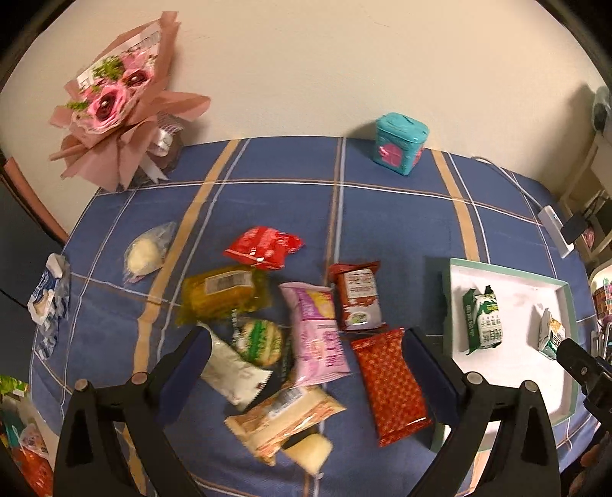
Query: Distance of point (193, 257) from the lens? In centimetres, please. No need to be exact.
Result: 30 centimetres
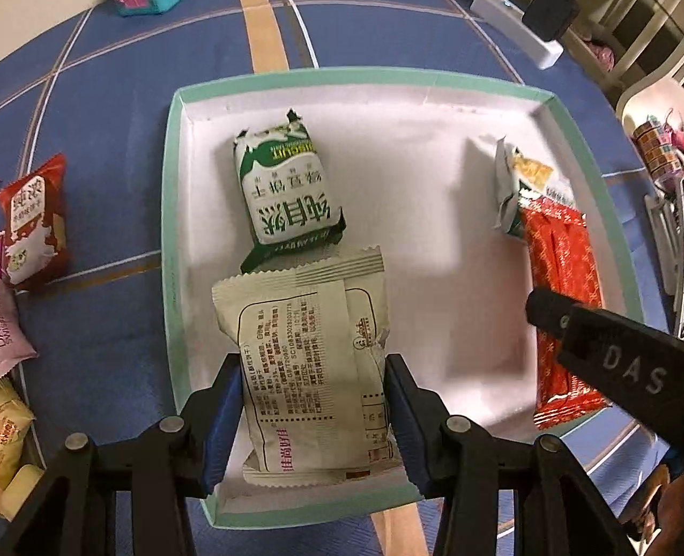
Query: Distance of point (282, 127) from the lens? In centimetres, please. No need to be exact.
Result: 15 centimetres
